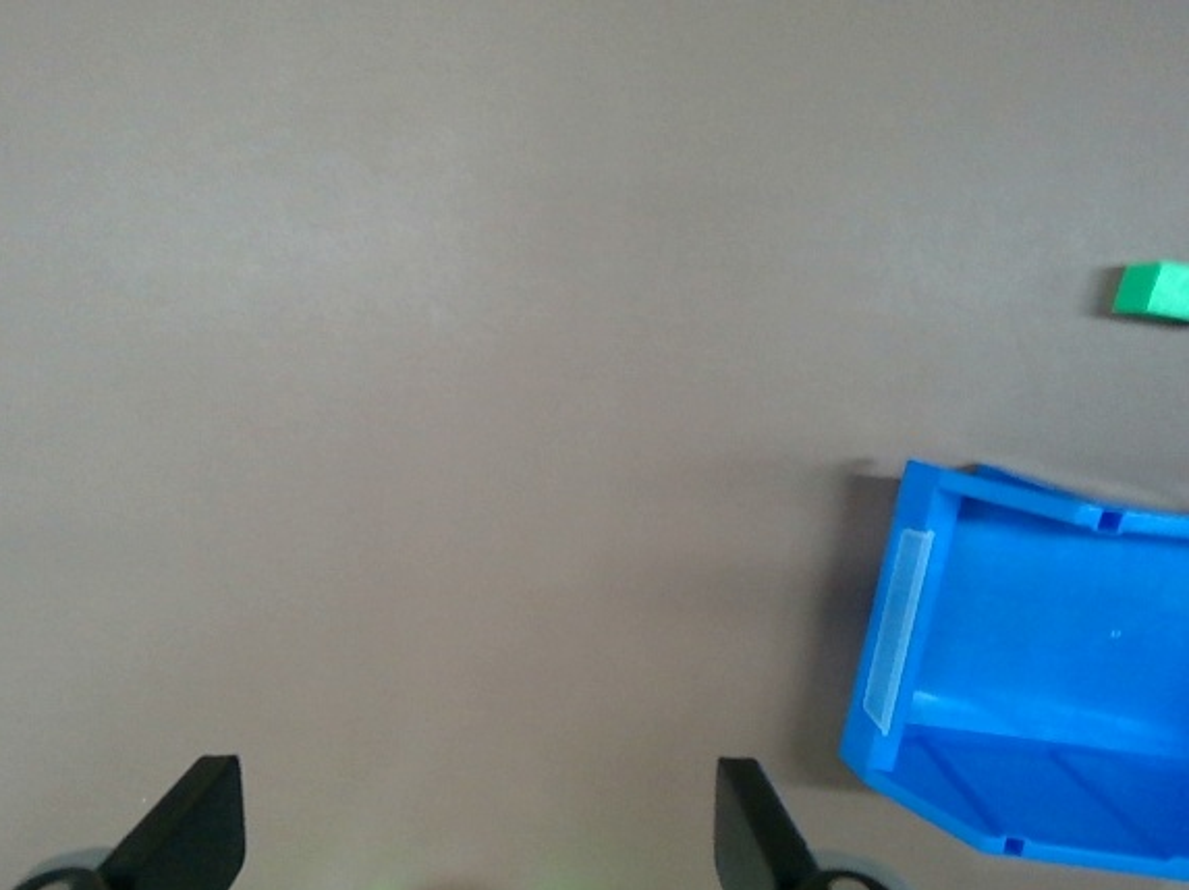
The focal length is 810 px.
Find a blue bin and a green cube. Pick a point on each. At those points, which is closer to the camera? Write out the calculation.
Blue bin: at (1019, 710), depth ≈ 65.2 cm
Green cube: at (1154, 289), depth ≈ 54.8 cm
Comparison: 54.8 < 65.2
Closer: green cube
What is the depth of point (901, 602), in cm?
58.2
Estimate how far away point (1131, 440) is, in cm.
60.3
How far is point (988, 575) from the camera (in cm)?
63.0
